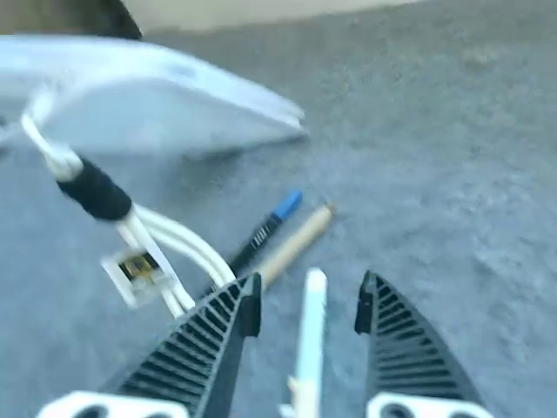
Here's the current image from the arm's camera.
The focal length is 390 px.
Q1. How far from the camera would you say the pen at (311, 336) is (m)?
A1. 0.192 m or so.

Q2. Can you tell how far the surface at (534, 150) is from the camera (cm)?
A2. About 22.8 cm from the camera.

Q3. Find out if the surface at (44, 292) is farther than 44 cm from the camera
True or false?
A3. False.

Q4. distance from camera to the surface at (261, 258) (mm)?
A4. It's about 247 mm away.

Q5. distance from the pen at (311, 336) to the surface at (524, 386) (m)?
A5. Roughly 0.090 m.

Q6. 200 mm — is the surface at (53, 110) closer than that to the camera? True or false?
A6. True.

